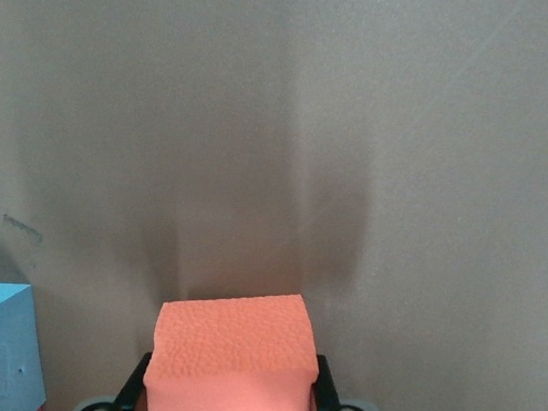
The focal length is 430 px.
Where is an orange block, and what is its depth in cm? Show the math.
Position in the image: (231, 373)
Opposite edges: (148, 399), (310, 391)
Size in pixels = sqrt((310 - 148)^2 + (399 - 391)^2) = 162 px
True size: about 5.0 cm
Distance from the camera = focal length * true size / size in pixels = 430 * 5.0 / 162 = 13.3 cm
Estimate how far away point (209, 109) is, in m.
0.173
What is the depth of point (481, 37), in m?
0.159
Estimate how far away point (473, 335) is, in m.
0.185
